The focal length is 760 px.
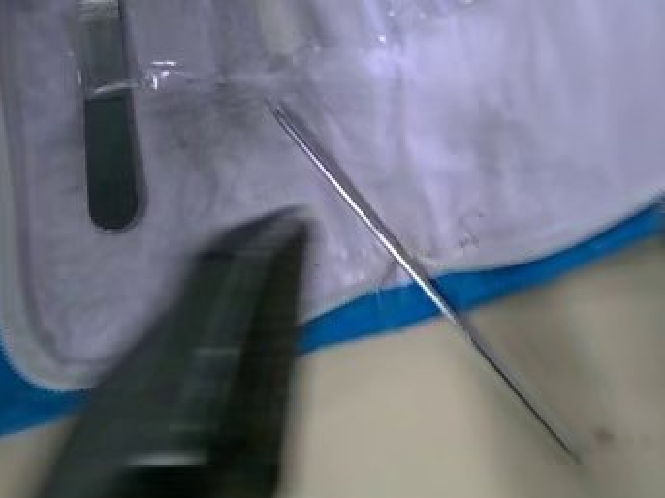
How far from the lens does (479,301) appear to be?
0.556 ft

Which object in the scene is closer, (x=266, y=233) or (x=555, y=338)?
(x=266, y=233)

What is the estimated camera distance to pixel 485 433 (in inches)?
6.56

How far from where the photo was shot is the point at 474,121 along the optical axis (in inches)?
7.02

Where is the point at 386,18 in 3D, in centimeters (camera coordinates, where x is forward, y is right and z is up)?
(19.2, 1.4, 5.9)

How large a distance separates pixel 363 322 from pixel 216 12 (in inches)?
3.60

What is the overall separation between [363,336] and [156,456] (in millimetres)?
111

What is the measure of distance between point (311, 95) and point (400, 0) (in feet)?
0.114

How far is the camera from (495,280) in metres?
0.169

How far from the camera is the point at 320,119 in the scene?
187 mm

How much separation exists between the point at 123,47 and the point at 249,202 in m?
0.056

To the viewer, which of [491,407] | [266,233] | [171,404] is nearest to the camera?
[171,404]

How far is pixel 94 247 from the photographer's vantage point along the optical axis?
0.175m

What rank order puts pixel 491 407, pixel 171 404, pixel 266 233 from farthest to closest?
1. pixel 491 407
2. pixel 266 233
3. pixel 171 404

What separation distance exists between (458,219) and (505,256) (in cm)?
1.4

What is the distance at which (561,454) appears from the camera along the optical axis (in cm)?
16.6

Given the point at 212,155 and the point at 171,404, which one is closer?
the point at 171,404

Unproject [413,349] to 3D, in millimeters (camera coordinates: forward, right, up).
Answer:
(171, 18, -22)

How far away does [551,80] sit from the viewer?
17.8 cm

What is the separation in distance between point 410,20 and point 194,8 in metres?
0.057

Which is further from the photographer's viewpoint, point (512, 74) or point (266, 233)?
point (512, 74)

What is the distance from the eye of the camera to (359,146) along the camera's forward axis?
0.183 metres

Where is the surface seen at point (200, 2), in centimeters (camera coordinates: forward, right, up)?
(20.0, -3.5, 6.5)
